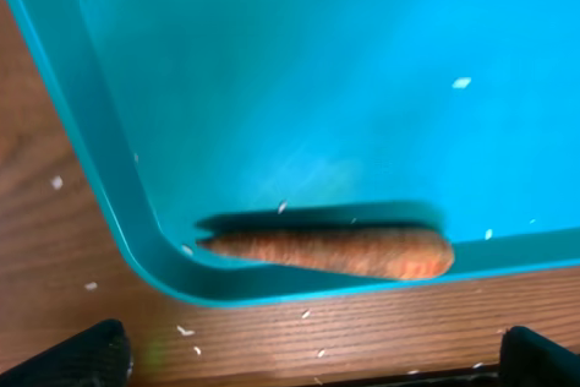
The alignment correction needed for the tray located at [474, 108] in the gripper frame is 71 millimeters to the right and 31 millimeters up.
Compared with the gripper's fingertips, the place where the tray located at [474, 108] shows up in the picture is higher.
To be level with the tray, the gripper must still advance 106 millimeters.
